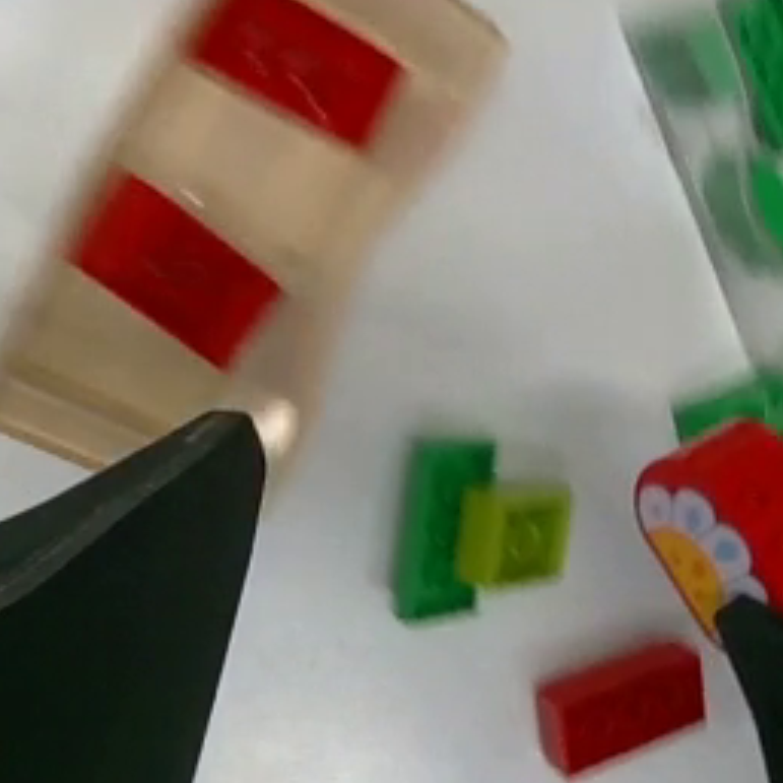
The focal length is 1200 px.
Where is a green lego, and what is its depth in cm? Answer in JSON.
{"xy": [443, 467], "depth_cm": 41.0}
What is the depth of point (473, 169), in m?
0.42
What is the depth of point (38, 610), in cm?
9.4
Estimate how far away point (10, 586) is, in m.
0.09
